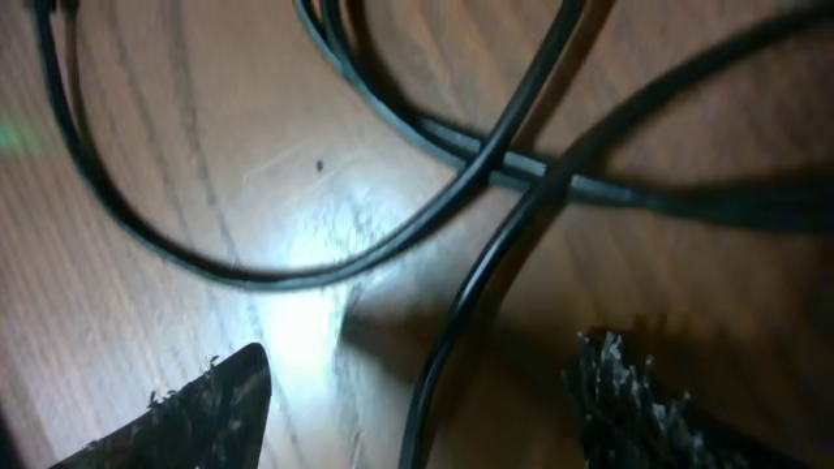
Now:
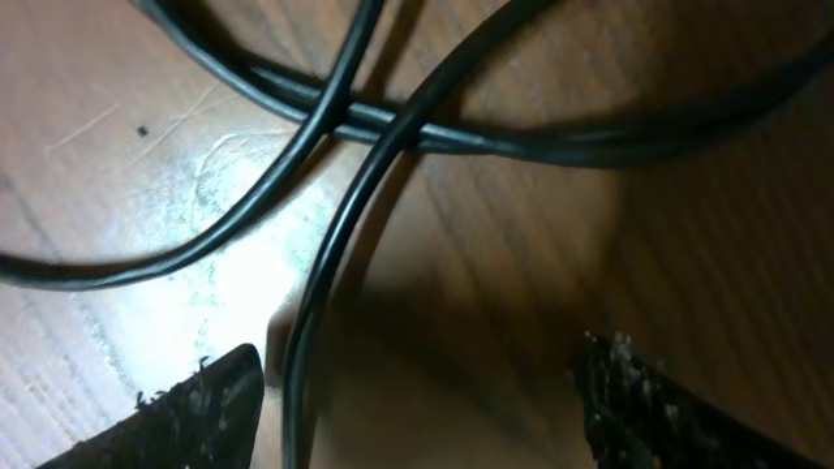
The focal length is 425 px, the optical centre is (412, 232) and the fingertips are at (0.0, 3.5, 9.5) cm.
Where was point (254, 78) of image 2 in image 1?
[421, 129]
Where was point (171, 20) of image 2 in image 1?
[360, 78]
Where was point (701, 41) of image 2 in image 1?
out of view
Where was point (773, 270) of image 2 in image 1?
out of view
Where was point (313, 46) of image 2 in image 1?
[472, 102]
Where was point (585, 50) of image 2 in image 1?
[744, 114]
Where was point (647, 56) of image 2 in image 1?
[816, 122]
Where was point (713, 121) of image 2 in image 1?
out of view
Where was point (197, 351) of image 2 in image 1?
[334, 359]
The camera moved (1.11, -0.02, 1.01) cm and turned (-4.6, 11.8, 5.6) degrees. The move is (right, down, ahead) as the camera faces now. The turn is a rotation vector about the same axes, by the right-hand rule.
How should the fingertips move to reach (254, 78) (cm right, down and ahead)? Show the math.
In image 1: (421, 129)
Lens distortion: small
With the camera's turn undone = (421, 129) rotated by (4.6, -11.8, -5.6) degrees = (319, 94)
Disparity in x = 319 - 254 = 65 px
Pixels from centre = 319 - 412 = -93 px
Depth = (focal length · move right - pixels from centre · move ahead) / disparity = (425 · 1.11 - (-93) · 1.01) / 65 = (471.75 - (-93.93)) / 65 = 565.68 / 65 = 8.7 cm
Right of the camera = (x - centre x) · depth / focal length = (254 - 412) · 8.7 / 425 = -3.2 cm
Down from the camera = (y - centre y) · depth / focal length = (78 - 232) · 8.7 / 425 = -3.2 cm
Offset = (right, down, depth) - fingertips = (-3.2, -3.2, 8.7) - (0.0, 3.5, 9.5) = (-3.2, -6.7, -0.8) cm
Would the fingertips close on that exact spot? no
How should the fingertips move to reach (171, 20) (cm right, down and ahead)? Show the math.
In image 1: (360, 78)
Lens distortion: small
With the camera's turn undone = (360, 78) rotated by (4.6, -11.8, -5.6) degrees = (246, 40)
Disparity in x = 246 - 171 = 75 px
Pixels from centre = 246 - 412 = -166 px
Depth = (focal length · move right - pixels from centre · move ahead) / disparity = (425 · 1.11 - (-166) · 1.01) / 75 = (471.75 - (-167.66)) / 75 = 639.41 / 75 = 8.5 cm
Right of the camera = (x - centre x) · depth / focal length = (171 - 412) · 8.5 / 425 = -4.8 cm
Down from the camera = (y - centre y) · depth / focal length = (20 - 232) · 8.5 / 425 = -4.2 cm
Offset = (right, down, depth) - fingertips = (-4.8, -4.2, 8.5) - (0.0, 3.5, 9.5) = (-4.8, -7.7, -1.0) cm
Would the fingertips close on that exact spot? no
